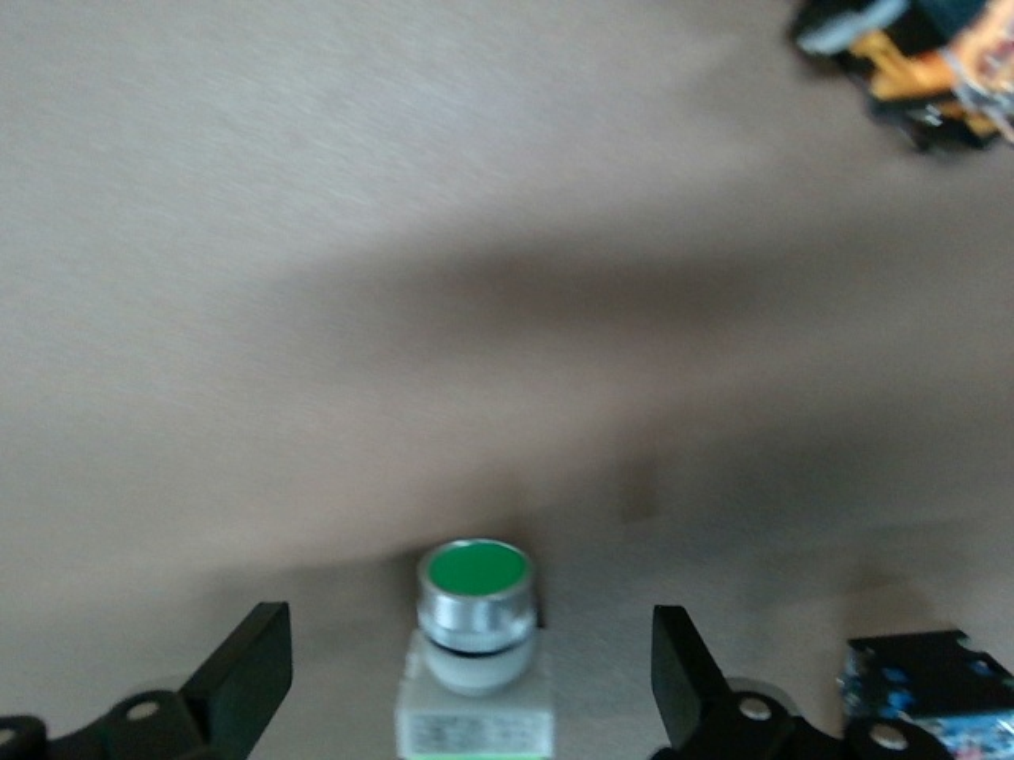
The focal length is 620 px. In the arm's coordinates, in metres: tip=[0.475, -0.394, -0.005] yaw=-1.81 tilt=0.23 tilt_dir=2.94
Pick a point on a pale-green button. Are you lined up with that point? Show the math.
Pale-green button: at (472, 640)
Where the gripper would land: (473, 618)
Offset right in the image ≈ 0.001 m
Offset up in the image ≈ 0.008 m, ignoring height (the point only appears below the landing spot because of the viewpoint)
Image right, in the arm's axes = (cos(yaw), sin(yaw)) = (cos(-1.81), sin(-1.81)) = (-0.237, -0.972)
Image up, in the arm's axes = (-sin(yaw), cos(yaw)) = (0.972, -0.237)
Move = offset right × image right + offset up × image up = 0.001 × (-0.237, -0.972) + 0.008 × (0.972, -0.237) = (0.008, -0.003) m
Target = tip + move = (0.475, -0.394) + (0.008, -0.003) = (0.483, -0.397) m
Length of the move = √(0.008² + (-0.003)²) = 0.009 m
Lined up (within 0.02 m)? 0.009 < 0.02, so yes
